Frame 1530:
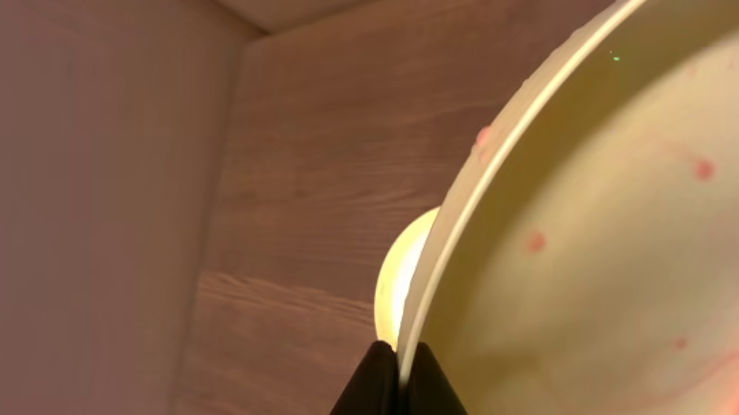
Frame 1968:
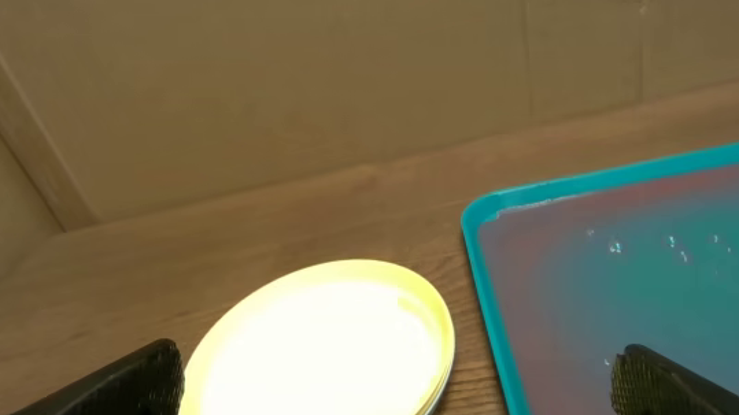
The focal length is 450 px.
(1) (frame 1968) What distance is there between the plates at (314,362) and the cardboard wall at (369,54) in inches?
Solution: 15.4 in.
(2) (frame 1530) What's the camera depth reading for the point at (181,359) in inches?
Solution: 27.0 in.
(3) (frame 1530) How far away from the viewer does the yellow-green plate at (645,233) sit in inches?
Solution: 4.3 in.
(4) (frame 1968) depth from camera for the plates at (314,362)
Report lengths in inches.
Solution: 12.7 in.
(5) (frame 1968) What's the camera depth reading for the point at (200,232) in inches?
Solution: 22.6 in.
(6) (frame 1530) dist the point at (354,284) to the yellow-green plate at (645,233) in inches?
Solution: 15.9 in.
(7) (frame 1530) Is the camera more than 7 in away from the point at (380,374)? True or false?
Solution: False.
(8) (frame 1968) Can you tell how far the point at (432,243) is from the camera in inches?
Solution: 16.5 in.
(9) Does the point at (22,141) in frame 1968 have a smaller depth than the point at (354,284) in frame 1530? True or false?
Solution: False.
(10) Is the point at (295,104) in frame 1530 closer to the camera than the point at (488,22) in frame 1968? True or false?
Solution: False.
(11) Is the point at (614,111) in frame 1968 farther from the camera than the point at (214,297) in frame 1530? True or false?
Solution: False.
